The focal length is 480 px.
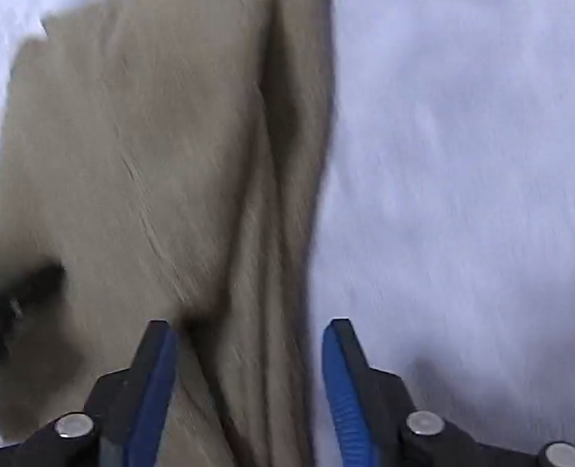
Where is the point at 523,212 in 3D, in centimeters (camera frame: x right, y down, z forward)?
(7.8, -0.6, 14.4)

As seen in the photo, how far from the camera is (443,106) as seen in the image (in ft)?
0.552

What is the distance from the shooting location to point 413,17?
0.591 ft

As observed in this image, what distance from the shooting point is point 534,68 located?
0.149m

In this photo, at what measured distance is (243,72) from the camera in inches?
7.53

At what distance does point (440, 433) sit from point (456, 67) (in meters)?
0.139

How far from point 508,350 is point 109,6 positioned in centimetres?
26.1

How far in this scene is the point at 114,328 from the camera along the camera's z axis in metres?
0.207

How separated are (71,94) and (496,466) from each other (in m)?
0.257

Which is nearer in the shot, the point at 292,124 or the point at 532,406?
the point at 532,406

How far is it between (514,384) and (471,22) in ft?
0.437

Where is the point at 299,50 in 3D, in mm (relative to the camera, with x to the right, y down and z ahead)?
(6, -80, 199)

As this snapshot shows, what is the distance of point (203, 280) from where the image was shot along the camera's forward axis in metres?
0.181

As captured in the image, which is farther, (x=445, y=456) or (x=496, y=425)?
(x=496, y=425)

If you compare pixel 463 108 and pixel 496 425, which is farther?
pixel 463 108

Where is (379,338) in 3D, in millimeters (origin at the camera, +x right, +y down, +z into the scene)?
(32, 36, 159)

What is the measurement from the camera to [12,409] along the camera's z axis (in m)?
0.231

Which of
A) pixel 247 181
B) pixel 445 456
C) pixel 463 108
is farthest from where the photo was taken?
pixel 247 181

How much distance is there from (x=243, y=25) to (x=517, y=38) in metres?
0.115

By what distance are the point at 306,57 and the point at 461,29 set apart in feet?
0.222

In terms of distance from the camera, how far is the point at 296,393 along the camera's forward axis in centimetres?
17.0

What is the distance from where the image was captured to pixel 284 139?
0.639ft

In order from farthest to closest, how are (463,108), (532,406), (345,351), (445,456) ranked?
(463,108)
(532,406)
(345,351)
(445,456)
